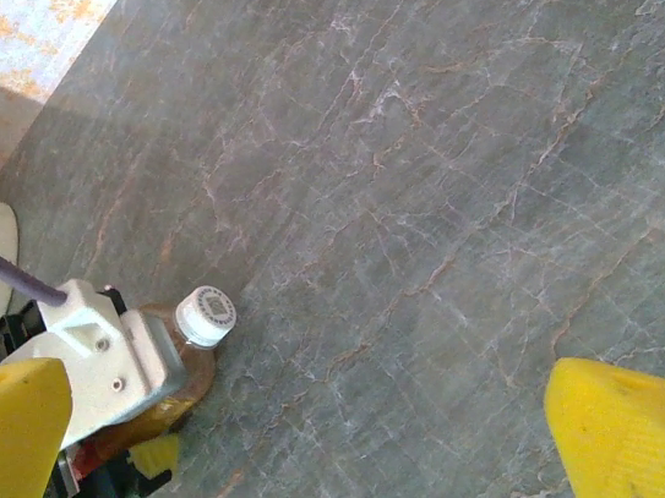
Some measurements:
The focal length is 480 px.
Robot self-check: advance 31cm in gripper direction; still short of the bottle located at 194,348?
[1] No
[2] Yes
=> 1
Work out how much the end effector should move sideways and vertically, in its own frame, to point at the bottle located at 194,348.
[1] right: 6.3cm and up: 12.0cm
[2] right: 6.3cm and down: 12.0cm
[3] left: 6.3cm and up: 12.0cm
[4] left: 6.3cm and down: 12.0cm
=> 4
